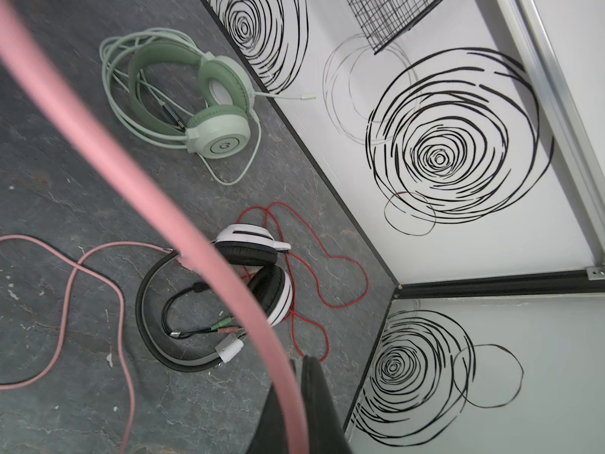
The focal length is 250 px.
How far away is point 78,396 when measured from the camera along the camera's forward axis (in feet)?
0.96

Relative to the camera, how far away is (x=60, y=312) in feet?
0.98

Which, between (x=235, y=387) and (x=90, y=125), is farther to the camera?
(x=235, y=387)

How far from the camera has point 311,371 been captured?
0.272ft

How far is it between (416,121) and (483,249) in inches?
12.21

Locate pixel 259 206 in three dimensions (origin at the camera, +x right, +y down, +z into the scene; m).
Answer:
(-0.088, -0.040, 0.509)

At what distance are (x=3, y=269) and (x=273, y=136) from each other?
466 millimetres

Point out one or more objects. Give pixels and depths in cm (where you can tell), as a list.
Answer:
- pink cable [126, 160]
- green headset [222, 133]: 39.2 cm
- white-and-black headset [275, 290]: 37.3 cm

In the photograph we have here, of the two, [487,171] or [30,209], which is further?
[487,171]

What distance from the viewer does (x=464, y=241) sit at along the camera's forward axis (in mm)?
592

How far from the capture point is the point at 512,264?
1.852 ft

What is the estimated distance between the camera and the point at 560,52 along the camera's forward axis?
352 millimetres

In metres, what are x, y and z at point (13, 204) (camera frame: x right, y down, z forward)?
(-0.347, -0.025, 0.294)

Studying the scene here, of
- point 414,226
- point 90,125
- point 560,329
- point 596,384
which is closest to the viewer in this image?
point 90,125

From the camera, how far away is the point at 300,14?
19.79 inches

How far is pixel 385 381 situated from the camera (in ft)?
1.98

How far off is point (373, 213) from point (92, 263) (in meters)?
0.59

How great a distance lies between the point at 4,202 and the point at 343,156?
0.58 metres
